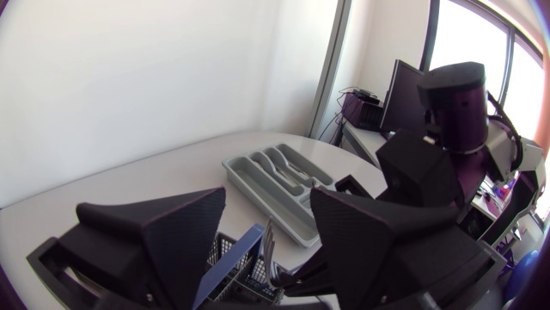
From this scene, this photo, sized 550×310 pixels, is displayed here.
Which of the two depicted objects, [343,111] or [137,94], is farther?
[343,111]

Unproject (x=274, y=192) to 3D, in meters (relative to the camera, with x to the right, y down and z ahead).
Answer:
(0.023, 0.153, 0.559)

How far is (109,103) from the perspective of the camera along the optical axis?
0.442 meters

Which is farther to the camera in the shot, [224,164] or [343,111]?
[343,111]

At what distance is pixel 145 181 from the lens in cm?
51.1

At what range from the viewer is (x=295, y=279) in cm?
11.7

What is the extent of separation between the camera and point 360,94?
1254 mm

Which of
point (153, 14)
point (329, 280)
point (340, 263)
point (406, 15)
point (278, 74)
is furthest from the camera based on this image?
point (406, 15)

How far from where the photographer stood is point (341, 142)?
1566mm

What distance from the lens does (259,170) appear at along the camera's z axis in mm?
591

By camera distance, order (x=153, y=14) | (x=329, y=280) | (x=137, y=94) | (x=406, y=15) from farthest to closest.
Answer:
1. (x=406, y=15)
2. (x=137, y=94)
3. (x=153, y=14)
4. (x=329, y=280)

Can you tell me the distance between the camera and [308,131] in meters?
1.011

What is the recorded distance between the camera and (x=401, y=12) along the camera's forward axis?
1.367 m

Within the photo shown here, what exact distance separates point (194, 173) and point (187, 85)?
1.010 feet

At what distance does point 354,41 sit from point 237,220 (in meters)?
1.723

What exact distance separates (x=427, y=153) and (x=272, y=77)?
3.027ft

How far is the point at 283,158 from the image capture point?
694 millimetres

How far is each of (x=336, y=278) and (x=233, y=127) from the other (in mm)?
863

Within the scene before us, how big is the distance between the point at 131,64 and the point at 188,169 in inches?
15.29

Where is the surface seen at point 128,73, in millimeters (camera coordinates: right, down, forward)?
(-415, -200, 453)

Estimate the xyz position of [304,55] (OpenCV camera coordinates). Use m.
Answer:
(0.219, -0.491, 1.040)

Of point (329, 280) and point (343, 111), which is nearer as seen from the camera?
point (329, 280)

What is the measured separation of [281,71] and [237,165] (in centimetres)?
57.6
